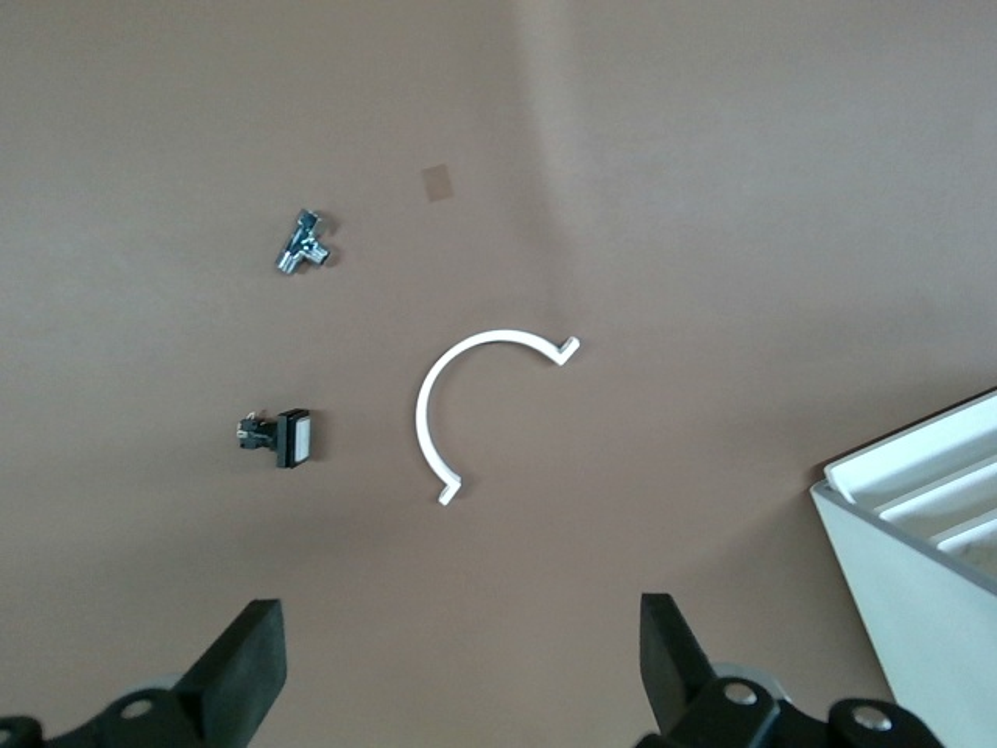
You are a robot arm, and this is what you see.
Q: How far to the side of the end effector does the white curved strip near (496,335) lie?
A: Right: 3mm
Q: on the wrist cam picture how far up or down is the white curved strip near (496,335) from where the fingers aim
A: Up: 69mm
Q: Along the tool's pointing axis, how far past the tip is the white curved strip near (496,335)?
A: 407mm
